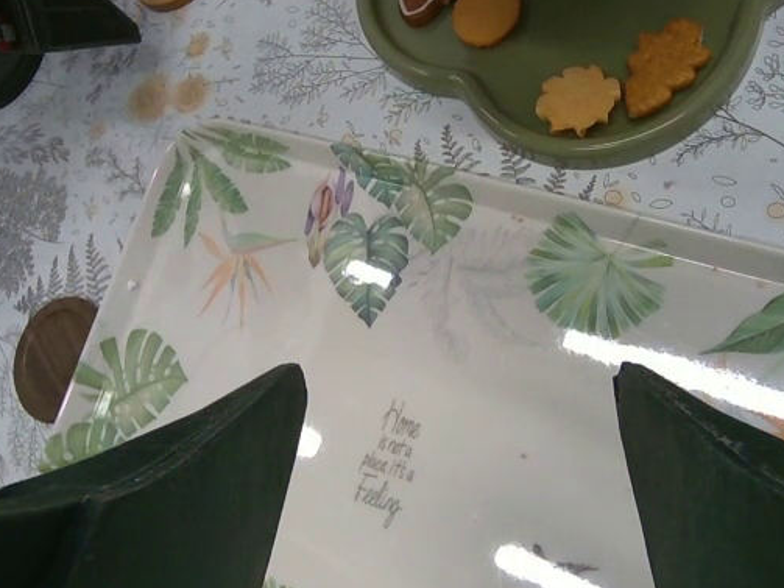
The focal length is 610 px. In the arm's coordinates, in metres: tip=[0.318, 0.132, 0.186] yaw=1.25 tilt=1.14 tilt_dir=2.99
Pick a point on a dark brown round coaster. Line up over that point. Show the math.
Dark brown round coaster: pixel (50, 345)
Spot straight below the gripper: (579, 412)
Offset right in the picture ~ -0.378 m
Offset up in the picture ~ 0.052 m
Picture right, in the arm's axes = (cos(yaw), sin(yaw)) = (cos(1.25), sin(1.25)) = (0.315, 0.949)
Picture up, in the arm's axes = (-sin(yaw), cos(yaw)) = (-0.949, 0.315)
Move = offset right * picture right + offset up * picture up = -0.378 * (0.315, 0.949) + 0.052 * (-0.949, 0.315) = (-0.168, -0.342) m
Goal = tip + move = (0.318, 0.132) + (-0.168, -0.342) = (0.150, -0.210) m
Length of the move = sqrt((-0.168)**2 + (-0.342)**2) = 0.381 m
Lined up before the move (within 0.02 m)? 0.381 >= 0.02, so no
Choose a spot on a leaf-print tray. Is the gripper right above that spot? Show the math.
Leaf-print tray: pixel (459, 314)
Spot straight below the gripper: (579, 412)
Offset right in the picture ~ -0.063 m
Offset up in the picture ~ 0.054 m
Picture right, in the arm's axes = (cos(yaw), sin(yaw)) = (cos(1.25), sin(1.25)) = (0.315, 0.949)
Picture up, in the arm's axes = (-sin(yaw), cos(yaw)) = (-0.949, 0.315)
Move = offset right * picture right + offset up * picture up = -0.063 * (0.315, 0.949) + 0.054 * (-0.949, 0.315) = (-0.071, -0.043) m
Goal = tip + move = (0.318, 0.132) + (-0.071, -0.043) = (0.247, 0.089) m
Length of the move = sqrt((-0.071)**2 + (-0.043)**2) = 0.083 m
Lined up (within 0.02 m)? 0.083 >= 0.02, so no
